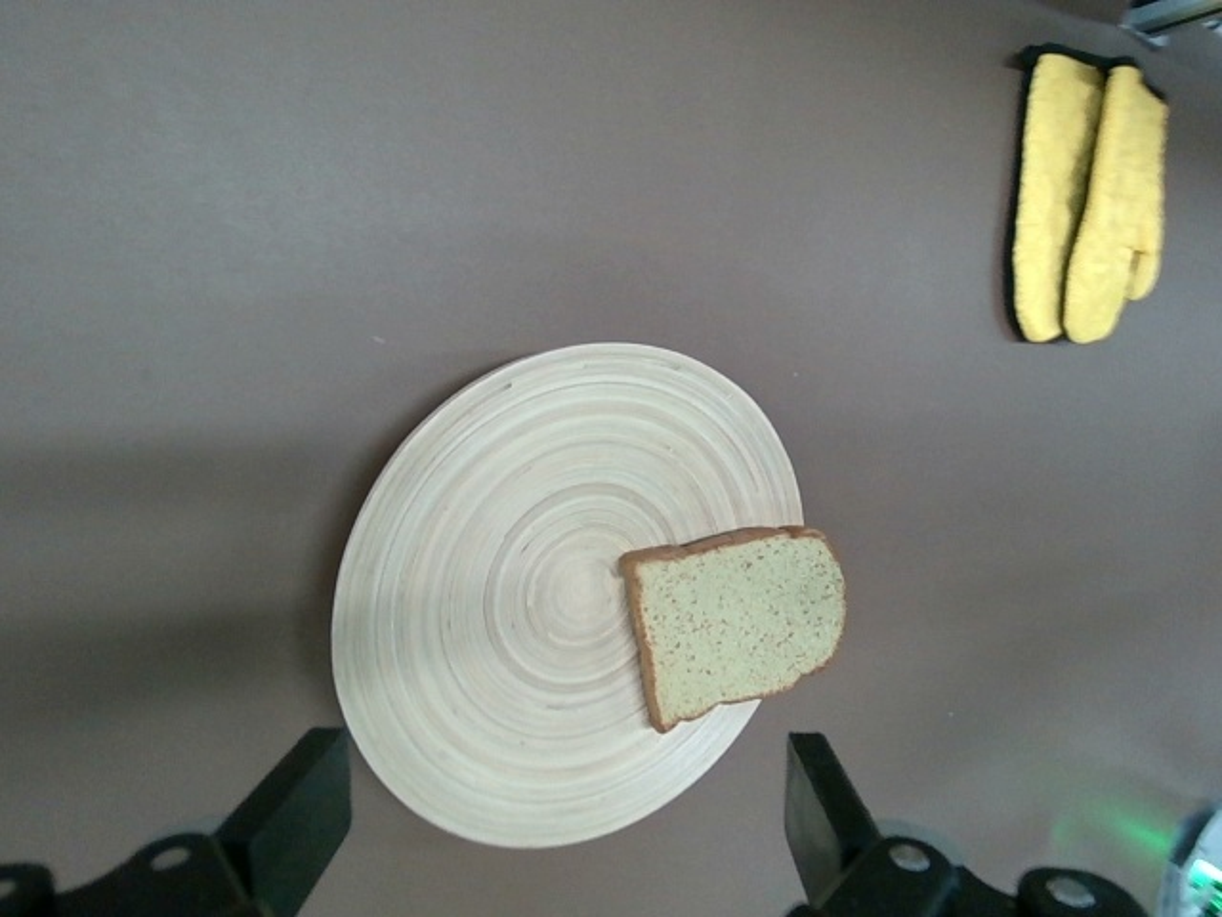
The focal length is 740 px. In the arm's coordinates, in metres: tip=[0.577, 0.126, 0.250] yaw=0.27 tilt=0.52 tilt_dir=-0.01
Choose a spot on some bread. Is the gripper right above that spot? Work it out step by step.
Bread: at (736, 610)
Going straight down, the gripper lands at: (371, 510)
Error right in the picture ≈ 0.216 m
Error up in the picture ≈ -0.098 m
Picture right, in the arm's axes = (cos(yaw), sin(yaw)) = (cos(0.27), sin(0.27)) = (0.964, 0.267)
Picture up, in the arm's axes = (-sin(yaw), cos(yaw)) = (-0.267, 0.964)
Move = error right × picture right + error up × picture up = 0.216 × (0.964, 0.267) + (-0.098) × (-0.267, 0.964) = (0.234, -0.037) m
Target = tip + move = (0.577, 0.126) + (0.234, -0.037) = (0.811, 0.089) m
Distance to move = √(0.234² + (-0.037)²) = 0.237 m
Lined up (within 0.02 m)? 0.237 ≥ 0.02, so no
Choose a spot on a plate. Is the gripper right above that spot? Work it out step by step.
Plate: at (485, 648)
Going straight down, the gripper lands at: (371, 510)
Error right in the picture ≈ 0.061 m
Error up in the picture ≈ -0.099 m
Picture right, in the arm's axes = (cos(yaw), sin(yaw)) = (cos(0.27), sin(0.27)) = (0.964, 0.267)
Picture up, in the arm's axes = (-sin(yaw), cos(yaw)) = (-0.267, 0.964)
Move = error right × picture right + error up × picture up = 0.061 × (0.964, 0.267) + (-0.099) × (-0.267, 0.964) = (0.085, -0.079) m
Target = tip + move = (0.577, 0.126) + (0.085, -0.079) = (0.662, 0.047) m
Distance to move = √(0.085² + (-0.079)²) = 0.116 m
Lined up (within 0.02 m)? 0.116 ≥ 0.02, so no
